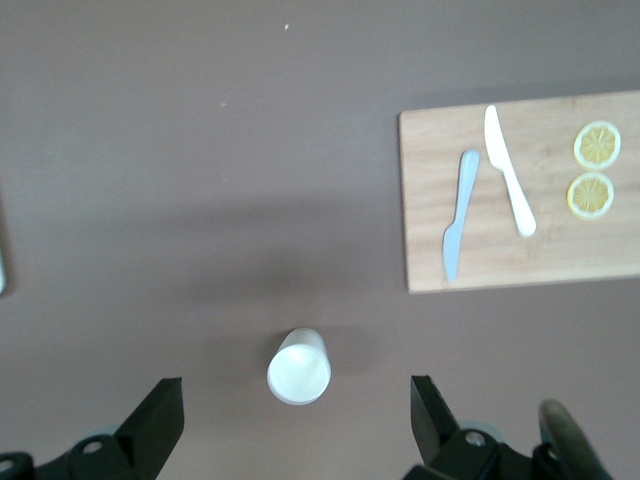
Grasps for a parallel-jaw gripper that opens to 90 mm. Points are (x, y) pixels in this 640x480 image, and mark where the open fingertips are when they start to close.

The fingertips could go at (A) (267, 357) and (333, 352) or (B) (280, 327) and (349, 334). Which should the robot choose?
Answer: A

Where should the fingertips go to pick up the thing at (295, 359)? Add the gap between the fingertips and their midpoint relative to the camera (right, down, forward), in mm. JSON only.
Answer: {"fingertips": [[267, 356], [334, 367]], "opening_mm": 90, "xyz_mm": [-29, 161, 517]}

